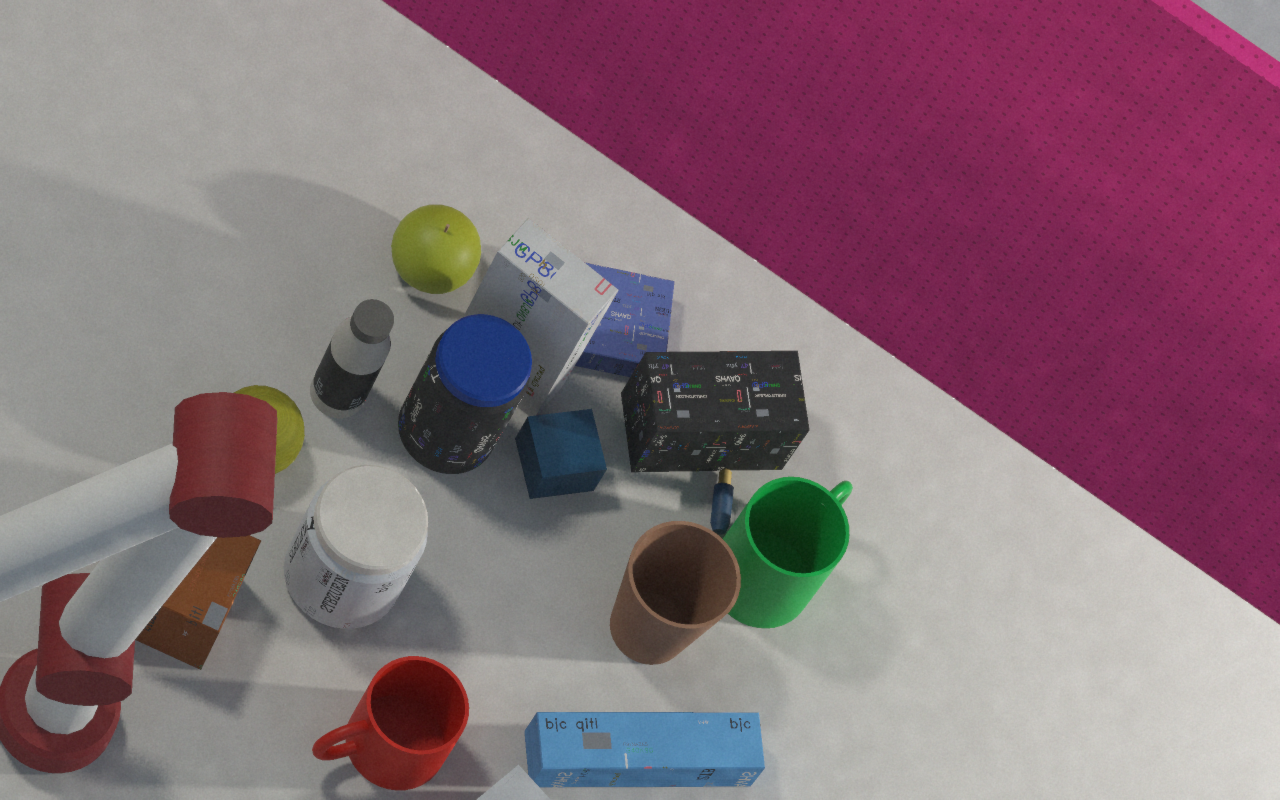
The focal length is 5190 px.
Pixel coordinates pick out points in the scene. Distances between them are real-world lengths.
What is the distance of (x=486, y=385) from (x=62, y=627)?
1.280 feet

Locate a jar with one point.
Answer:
[465,394]

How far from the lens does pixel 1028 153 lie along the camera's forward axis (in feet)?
13.18

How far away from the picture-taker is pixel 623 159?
4.34 m

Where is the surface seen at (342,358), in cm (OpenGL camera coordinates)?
(-21.7, 3.0, -378.2)

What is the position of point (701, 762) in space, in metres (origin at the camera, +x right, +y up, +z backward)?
(0.045, -0.264, -3.779)

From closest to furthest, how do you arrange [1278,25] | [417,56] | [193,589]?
[193,589] < [417,56] < [1278,25]

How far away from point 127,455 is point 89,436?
0.03m

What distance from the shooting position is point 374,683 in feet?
12.14

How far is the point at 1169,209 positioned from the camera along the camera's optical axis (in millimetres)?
3972

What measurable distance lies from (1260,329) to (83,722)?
0.99 m

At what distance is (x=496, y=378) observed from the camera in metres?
3.76

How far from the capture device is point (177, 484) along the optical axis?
10.756 feet

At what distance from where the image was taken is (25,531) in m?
3.30

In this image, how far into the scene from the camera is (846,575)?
154.22 inches

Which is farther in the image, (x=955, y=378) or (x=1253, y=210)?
(x=955, y=378)

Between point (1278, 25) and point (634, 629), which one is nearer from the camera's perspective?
point (634, 629)

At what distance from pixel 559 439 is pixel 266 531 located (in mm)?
229
